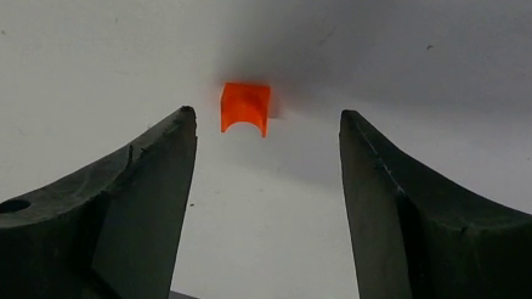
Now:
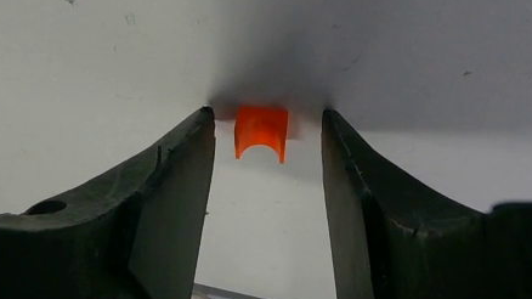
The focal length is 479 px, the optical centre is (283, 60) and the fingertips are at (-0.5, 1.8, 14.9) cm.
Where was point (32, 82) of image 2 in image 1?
[37, 55]
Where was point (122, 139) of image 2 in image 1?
[116, 118]
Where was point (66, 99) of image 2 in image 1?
[67, 73]
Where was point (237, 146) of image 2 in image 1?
[223, 121]
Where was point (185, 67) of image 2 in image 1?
[180, 39]
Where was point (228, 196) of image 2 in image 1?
[213, 184]
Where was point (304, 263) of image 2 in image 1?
[286, 265]
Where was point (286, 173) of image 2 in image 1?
[268, 156]
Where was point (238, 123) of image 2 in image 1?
[224, 98]
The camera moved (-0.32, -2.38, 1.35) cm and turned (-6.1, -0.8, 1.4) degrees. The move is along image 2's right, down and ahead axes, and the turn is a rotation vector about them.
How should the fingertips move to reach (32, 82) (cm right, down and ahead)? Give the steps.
Match in image 1: (37, 55)
Lens distortion: small
Without the rotation = (37, 55) rotated by (6.1, 0.8, -1.4) degrees = (43, 10)
Shift in y = 10 - 82 = -72 px
Pixels from centre = 10 - 60 = -50 px
Depth = (focal length * move down - pixels from centre * move ahead) / shift = (479 * (-2.38) - (-50) * 1.35) / (-72) = (-1140.02 - (-67.5)) / (-72) = -1072.52 / (-72) = 14.9 cm
Right of the camera = (x - centre x) * depth / focal length = (32 - 283) * 14.9 / 479 = -7.8 cm
Down from the camera = (y - centre y) * depth / focal length = (82 - 60) * 14.9 / 479 = 0.7 cm
From the fingertips = (right, down, depth) - fingertips = (-7.8, 0.7, 14.9) - (-0.5, 1.8, 14.9) = (-7.3, -1.1, 0.0) cm
Between the fingers? no
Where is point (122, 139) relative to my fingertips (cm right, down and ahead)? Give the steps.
Match in image 1: (116, 118)
Lens distortion: small
Without the rotation = (116, 118) rotated by (6.1, 0.8, -1.4) degrees = (126, 70)
Shift in y = 70 - 139 = -69 px
Pixels from centre = 70 - 60 = 10 px
Depth = (focal length * move down - pixels from centre * move ahead) / shift = (479 * (-2.38) - 10 * 1.35) / (-69) = (-1140.02 - 13.5) / (-69) = -1153.52 / (-69) = 16.7 cm
Right of the camera = (x - centre x) * depth / focal length = (122 - 283) * 16.7 / 479 = -5.6 cm
Down from the camera = (y - centre y) * depth / focal length = (139 - 60) * 16.7 / 479 = 2.8 cm
From the fingertips = (right, down, depth) - fingertips = (-5.6, 2.8, 16.7) - (-0.5, 1.8, 14.9) = (-5.1, 1.0, 1.8) cm
Between the fingers? no
